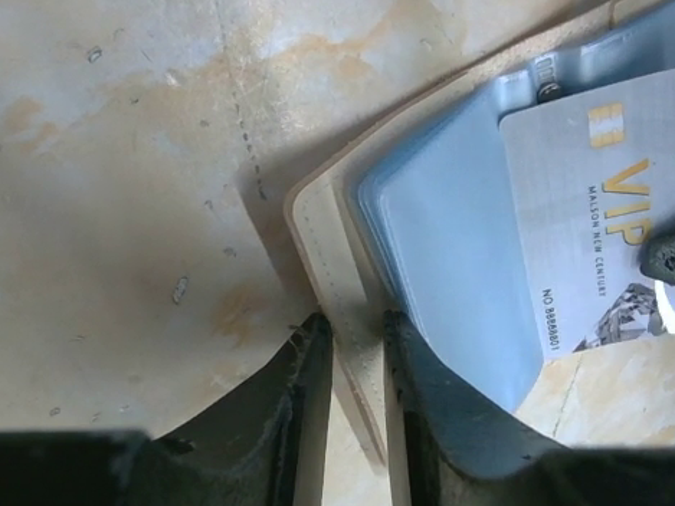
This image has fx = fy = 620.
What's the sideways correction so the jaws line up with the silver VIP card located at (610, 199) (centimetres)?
Right 6.9 centimetres
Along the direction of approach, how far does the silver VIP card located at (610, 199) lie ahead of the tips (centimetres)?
Approx. 3.6 centimetres
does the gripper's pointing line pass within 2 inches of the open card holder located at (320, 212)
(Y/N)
Y
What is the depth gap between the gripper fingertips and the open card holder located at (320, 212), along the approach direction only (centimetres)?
Approx. 1.2 centimetres
